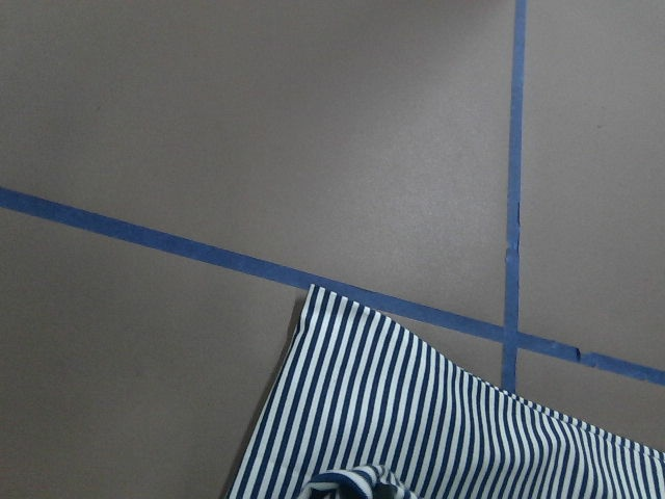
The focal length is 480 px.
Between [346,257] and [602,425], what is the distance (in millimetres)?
186

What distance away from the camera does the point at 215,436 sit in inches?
9.10

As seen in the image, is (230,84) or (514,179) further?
(514,179)

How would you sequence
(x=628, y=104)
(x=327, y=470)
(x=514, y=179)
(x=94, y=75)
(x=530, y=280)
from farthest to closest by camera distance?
(x=628, y=104) > (x=514, y=179) > (x=530, y=280) > (x=94, y=75) > (x=327, y=470)

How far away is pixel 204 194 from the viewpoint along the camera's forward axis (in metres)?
0.270

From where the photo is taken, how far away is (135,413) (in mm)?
225

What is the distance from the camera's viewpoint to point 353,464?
236 mm

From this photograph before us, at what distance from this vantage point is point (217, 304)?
252 millimetres

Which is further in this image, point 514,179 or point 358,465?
point 514,179

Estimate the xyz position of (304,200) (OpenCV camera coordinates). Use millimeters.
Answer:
(-17, -31, 286)

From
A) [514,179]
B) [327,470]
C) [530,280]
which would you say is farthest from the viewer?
[514,179]

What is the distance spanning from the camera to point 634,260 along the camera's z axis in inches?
13.50

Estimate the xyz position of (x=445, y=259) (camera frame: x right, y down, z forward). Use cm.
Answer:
(7.0, 0.4, 30.0)

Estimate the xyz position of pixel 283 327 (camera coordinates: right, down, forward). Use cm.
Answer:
(-2.7, 4.0, 25.8)

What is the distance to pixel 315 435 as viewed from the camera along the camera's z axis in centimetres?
23.7

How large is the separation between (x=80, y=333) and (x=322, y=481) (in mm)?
134

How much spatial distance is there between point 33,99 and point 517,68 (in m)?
0.332

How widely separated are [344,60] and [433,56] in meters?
0.072

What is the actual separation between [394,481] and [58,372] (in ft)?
0.548

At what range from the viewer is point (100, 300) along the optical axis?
0.237m

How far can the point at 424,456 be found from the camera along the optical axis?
0.244 metres

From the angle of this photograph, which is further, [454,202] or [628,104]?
[628,104]

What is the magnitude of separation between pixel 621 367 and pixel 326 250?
206 millimetres
